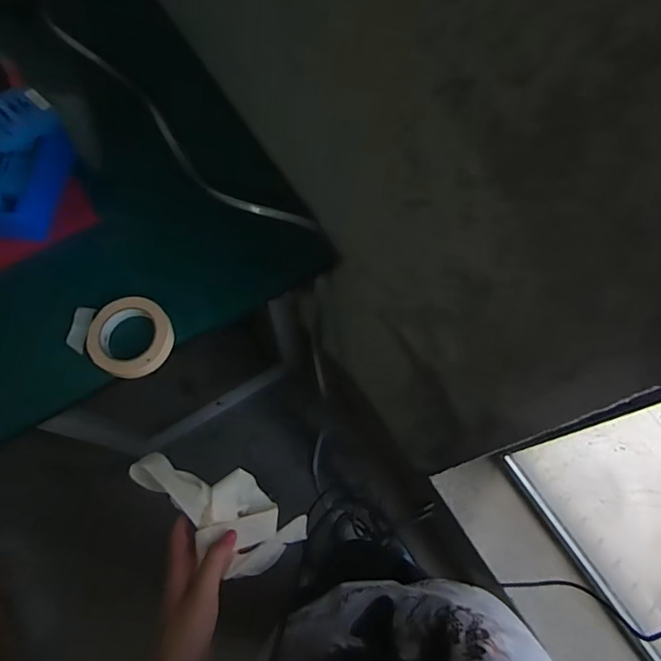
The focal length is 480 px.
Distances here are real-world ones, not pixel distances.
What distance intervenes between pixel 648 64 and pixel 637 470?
94.5 centimetres

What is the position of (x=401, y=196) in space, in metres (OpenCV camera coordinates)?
(0.070, -0.132, 0.473)

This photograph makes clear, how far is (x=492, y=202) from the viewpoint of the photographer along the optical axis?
35.5 cm

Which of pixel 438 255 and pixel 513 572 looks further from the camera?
pixel 513 572

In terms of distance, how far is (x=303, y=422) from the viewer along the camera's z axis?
129.2 cm

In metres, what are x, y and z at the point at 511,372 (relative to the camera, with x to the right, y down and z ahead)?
(0.174, 0.040, 0.462)

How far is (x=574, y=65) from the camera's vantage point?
0.785 feet

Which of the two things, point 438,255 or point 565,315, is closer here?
point 565,315

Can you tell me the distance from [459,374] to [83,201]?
627mm

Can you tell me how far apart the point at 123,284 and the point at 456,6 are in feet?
1.994

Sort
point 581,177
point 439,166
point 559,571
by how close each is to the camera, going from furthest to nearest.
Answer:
1. point 559,571
2. point 439,166
3. point 581,177

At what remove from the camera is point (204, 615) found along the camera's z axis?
0.372m

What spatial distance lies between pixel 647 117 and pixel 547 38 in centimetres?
6.6

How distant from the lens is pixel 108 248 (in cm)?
74.9

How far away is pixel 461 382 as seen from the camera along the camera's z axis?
0.598 metres

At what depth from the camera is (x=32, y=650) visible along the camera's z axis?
1.084 meters

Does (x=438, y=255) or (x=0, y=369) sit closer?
(x=438, y=255)

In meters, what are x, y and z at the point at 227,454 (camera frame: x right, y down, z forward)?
(-0.287, 0.343, 1.329)

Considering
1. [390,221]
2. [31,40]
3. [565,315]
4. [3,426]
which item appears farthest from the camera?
[31,40]

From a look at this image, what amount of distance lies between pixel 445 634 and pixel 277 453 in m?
1.000

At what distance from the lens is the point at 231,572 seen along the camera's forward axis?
0.417 meters

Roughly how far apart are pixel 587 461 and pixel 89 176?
108.5 cm

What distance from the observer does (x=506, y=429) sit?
21.41 inches
